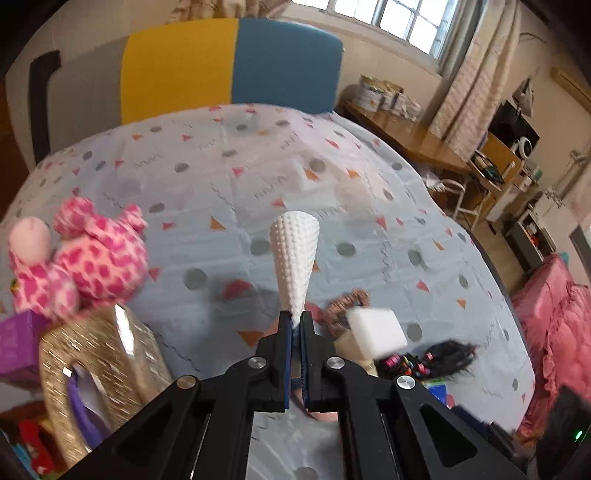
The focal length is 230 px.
Q1. depth check: the folded white textured cloth seen at column 294, row 255 vs the patterned tablecloth seen at column 259, row 177, which is farther
A1. the patterned tablecloth

Q2. depth check: pixel column 261, row 326 vs pixel column 387, row 212, which is farther
A2. pixel column 387, row 212

Q3. From the camera's point of view, is pixel column 473, row 287 or pixel column 267, row 245 farther away?
A3. pixel column 473, row 287

